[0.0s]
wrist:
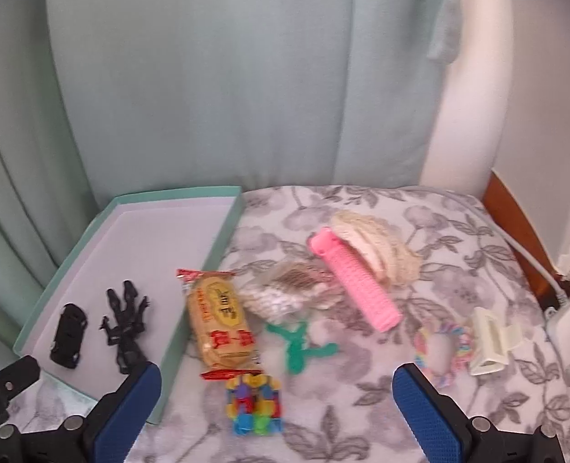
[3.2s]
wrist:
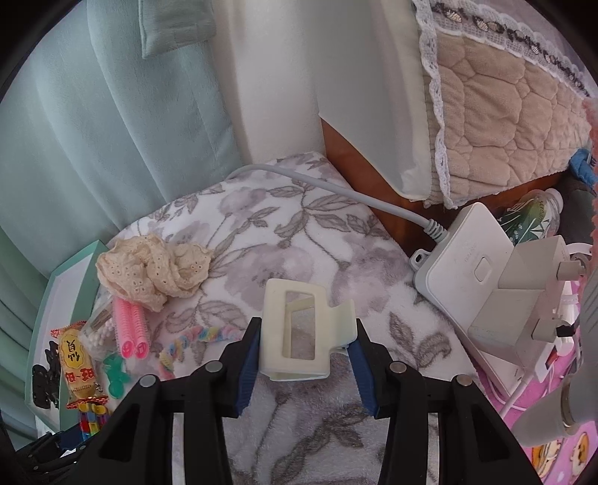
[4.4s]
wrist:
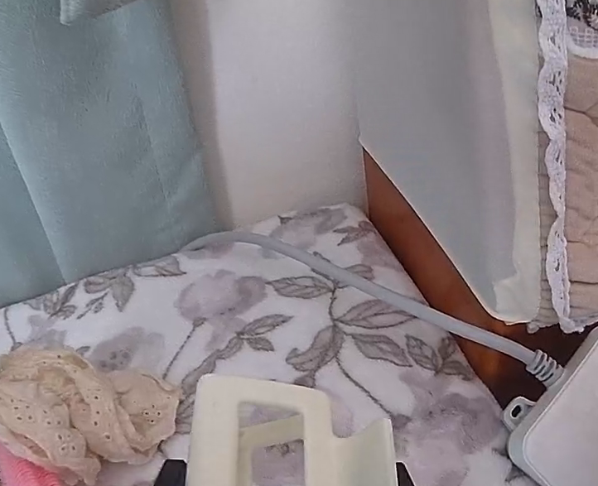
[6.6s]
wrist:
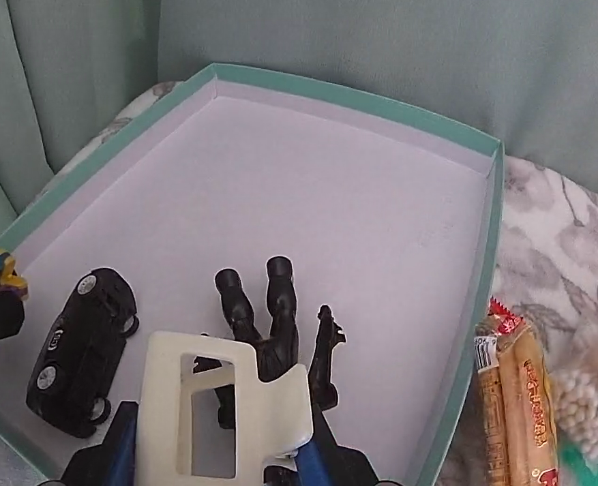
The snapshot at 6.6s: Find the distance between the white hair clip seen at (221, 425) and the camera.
approximately 6 inches
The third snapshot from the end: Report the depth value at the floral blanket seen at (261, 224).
approximately 9 inches
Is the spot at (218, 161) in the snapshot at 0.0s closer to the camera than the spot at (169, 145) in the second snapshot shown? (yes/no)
no
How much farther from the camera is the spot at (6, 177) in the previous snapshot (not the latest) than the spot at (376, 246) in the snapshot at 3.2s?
5 inches
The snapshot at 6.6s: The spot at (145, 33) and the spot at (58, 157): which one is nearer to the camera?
the spot at (58, 157)
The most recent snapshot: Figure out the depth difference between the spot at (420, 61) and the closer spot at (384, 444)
approximately 4 inches
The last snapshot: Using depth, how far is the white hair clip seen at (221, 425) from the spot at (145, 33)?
approximately 13 inches
